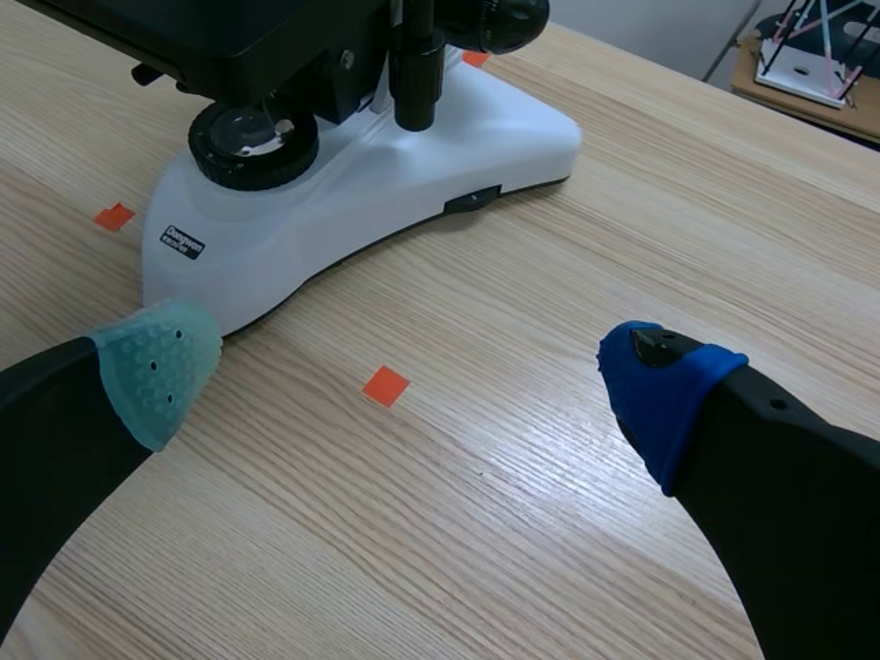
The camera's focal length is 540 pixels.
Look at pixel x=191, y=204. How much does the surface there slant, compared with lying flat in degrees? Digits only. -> 26
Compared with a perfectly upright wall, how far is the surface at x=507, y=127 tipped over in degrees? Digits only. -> 73
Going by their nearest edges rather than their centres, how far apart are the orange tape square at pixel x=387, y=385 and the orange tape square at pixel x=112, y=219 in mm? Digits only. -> 199
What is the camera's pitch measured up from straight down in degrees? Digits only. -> 30
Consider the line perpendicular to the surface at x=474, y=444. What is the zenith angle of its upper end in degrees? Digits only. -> 0
